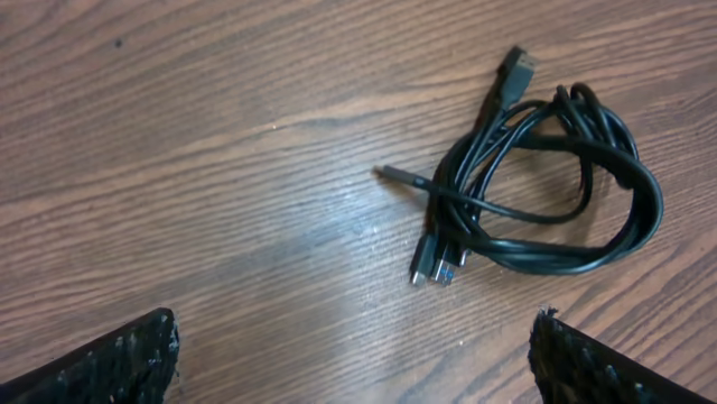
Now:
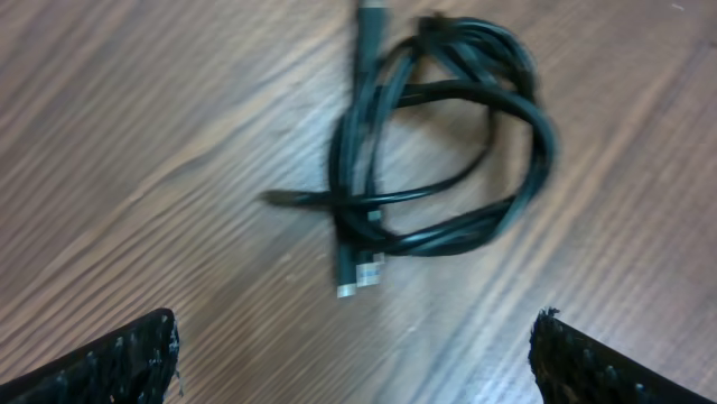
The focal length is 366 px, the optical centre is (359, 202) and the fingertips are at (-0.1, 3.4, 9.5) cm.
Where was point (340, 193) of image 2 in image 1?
[449, 188]
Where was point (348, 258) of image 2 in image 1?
[431, 250]
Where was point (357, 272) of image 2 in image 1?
[435, 265]
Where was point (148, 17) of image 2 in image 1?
[344, 6]
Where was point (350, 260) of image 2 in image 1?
[431, 253]
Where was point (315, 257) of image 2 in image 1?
[400, 240]
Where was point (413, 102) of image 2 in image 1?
[530, 147]
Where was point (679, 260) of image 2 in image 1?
out of view
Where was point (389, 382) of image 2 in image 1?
[422, 384]
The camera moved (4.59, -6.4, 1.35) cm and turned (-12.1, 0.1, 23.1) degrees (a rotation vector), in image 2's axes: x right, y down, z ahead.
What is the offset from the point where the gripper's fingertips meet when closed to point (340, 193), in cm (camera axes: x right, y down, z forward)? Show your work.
Same point in image 1: (449, 188)
Lens distortion: small
Corrected for the turn = (449, 188) rotated by (12.1, -0.1, -23.1) degrees = (423, 75)
Parallax in y = 75 - 193 = -118 px
Pixels from centre = 75 - 202 = -127 px
Depth = (focal length × move down - pixels from centre × move ahead) / parallax = (366 × (-6.4) - (-127) × 1.35) / (-118) = (-2342.4 - (-171.45)) / (-118) = -2170.95 / (-118) = 18.4 cm
Right of the camera = (x - centre x) × depth / focal length = (340 - 359) × 18.4 / 366 = -1.0 cm
Down from the camera = (y - centre y) × depth / focal length = (193 - 202) × 18.4 / 366 = -0.5 cm
Offset = (right, down, depth) - fingertips = (-1.0, -0.5, 18.4) - (-0.1, 3.4, 9.5) = (-0.9, -3.9, 8.9) cm
Would closing now pinch that exact spot? no
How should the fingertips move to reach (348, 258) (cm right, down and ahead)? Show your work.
Same point in image 1: (431, 250)
Lens distortion: small
Corrected for the turn = (431, 250) rotated by (12.1, -0.1, -23.1) degrees = (428, 142)
Parallax in y = 142 - 258 = -116 px
Pixels from centre = 142 - 202 = -60 px
Depth = (focal length × move down - pixels from centre × move ahead) / parallax = (366 × (-6.4) - (-60) × 1.35) / (-116) = (-2342.4 - (-81)) / (-116) = -2261.4 / (-116) = 19.5 cm
Right of the camera = (x - centre x) × depth / focal length = (348 - 359) × 19.5 / 366 = -0.6 cm
Down from the camera = (y - centre y) × depth / focal length = (258 - 202) × 19.5 / 366 = 3.0 cm
Offset = (right, down, depth) - fingertips = (-0.6, 3.0, 19.5) - (-0.1, 3.4, 9.5) = (-0.5, -0.4, 10.0) cm
Would closing now pinch that exact spot? no
